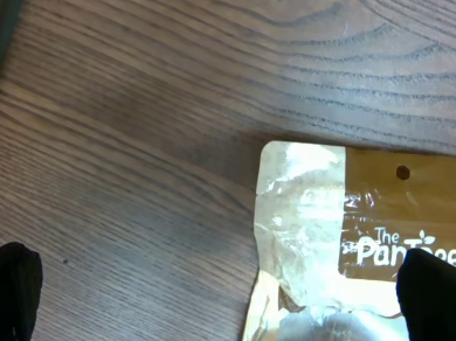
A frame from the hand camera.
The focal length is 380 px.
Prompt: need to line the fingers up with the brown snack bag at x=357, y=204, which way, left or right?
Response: Pretty sure it's right.

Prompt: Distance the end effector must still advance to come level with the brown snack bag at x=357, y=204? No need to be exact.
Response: 0.08 metres or so.

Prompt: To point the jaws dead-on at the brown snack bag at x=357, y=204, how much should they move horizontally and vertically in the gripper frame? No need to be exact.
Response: You'd move 0.07 metres to the right and 0.04 metres down.

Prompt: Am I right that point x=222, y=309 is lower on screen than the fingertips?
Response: Yes.

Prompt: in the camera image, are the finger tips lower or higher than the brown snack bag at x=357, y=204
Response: In the camera image, the finger tips appear lower than the brown snack bag at x=357, y=204.

